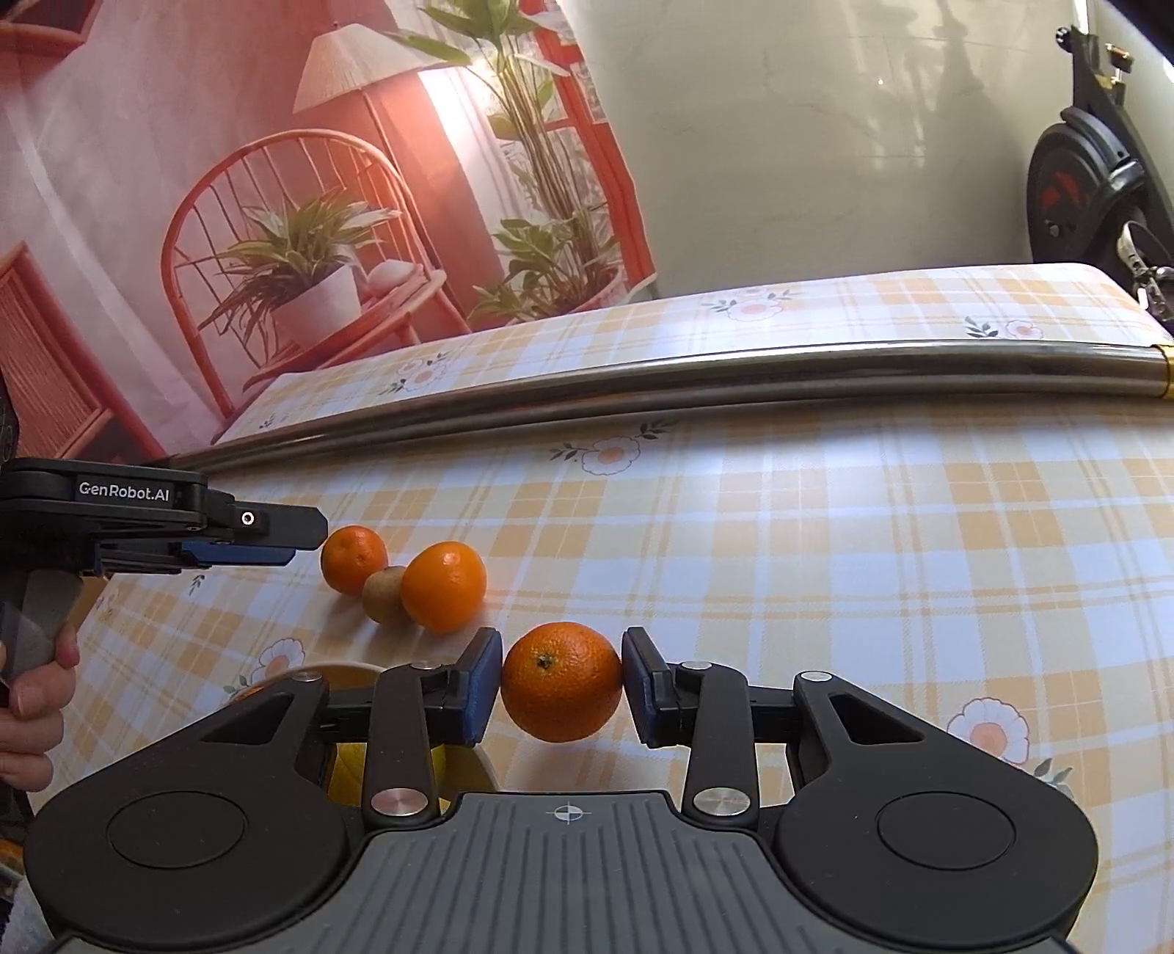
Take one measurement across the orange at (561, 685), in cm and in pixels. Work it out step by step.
Physical span ≈ 3.1 cm
Opposite edges: (561, 621), (561, 743)
Span in the image = 743 − 621 = 122 px
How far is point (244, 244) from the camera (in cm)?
60.8
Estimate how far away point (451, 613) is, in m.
0.22
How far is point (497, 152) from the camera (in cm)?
80.4
